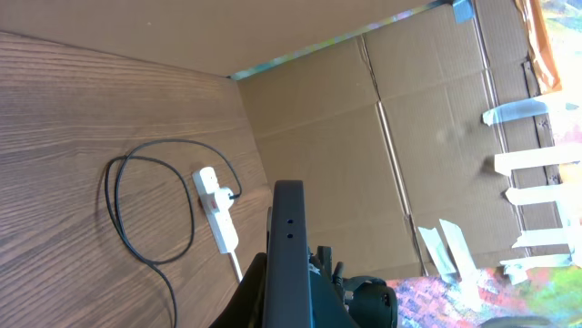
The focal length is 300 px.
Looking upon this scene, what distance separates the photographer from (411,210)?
3.125ft

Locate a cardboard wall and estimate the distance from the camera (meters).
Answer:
(364, 137), 0.954 meters

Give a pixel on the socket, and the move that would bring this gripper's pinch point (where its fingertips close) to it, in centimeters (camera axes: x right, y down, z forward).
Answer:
(216, 211), offset (-16.7, 7.2, 56.9)

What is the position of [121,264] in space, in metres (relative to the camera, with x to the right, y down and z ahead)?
(-0.266, 0.156, 0.458)

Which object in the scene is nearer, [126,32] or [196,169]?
[126,32]

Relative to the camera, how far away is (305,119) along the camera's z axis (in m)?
1.00

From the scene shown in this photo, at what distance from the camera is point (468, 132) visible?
87.0 centimetres

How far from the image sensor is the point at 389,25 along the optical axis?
880 mm

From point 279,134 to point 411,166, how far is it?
44.5 cm

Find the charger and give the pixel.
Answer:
(107, 195)

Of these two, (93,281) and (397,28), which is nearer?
(93,281)

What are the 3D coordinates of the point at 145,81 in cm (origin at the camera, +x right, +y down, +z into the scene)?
(-30.5, -17.3, 61.4)

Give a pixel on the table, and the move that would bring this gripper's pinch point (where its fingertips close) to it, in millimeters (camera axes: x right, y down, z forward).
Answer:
(74, 109), offset (-333, -118, 354)

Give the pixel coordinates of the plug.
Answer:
(234, 193)

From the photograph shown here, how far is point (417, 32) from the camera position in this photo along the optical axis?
0.86m

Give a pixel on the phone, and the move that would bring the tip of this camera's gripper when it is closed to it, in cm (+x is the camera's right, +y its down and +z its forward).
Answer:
(289, 246), offset (0.0, -1.0, -1.1)

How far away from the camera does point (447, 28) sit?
842 millimetres

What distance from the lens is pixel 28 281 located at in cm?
34.3

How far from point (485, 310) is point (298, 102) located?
3.040 ft

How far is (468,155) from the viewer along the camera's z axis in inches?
34.66

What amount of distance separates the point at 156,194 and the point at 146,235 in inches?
3.23

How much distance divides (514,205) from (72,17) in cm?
112.2

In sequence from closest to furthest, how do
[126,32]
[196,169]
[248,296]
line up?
[248,296], [126,32], [196,169]
